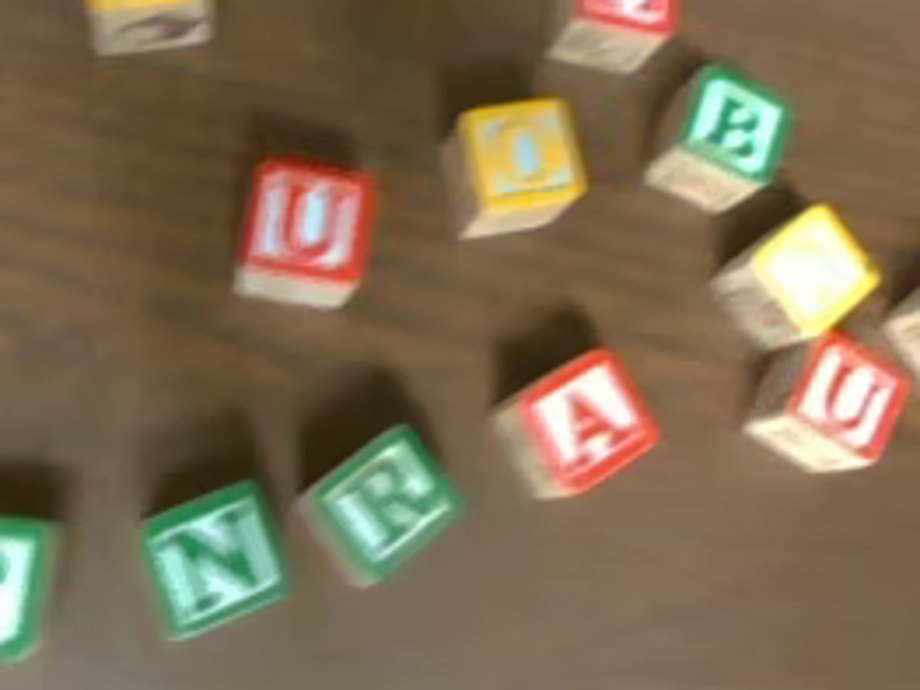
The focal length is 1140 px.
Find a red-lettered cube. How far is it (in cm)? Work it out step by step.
Location: (302, 257)
Endpoints: (245, 223), (369, 246)
Size in the image = √((369 − 245)² + (246 − 223)²) = 126 px
Physical size ≈ 3.2 cm
Distance from the camera = focal length × physical size / size in the image = 1140 × 3.2 / 126 = 29.0 cm
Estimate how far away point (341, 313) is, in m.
0.323
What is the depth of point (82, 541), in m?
0.291
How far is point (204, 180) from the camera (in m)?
0.320
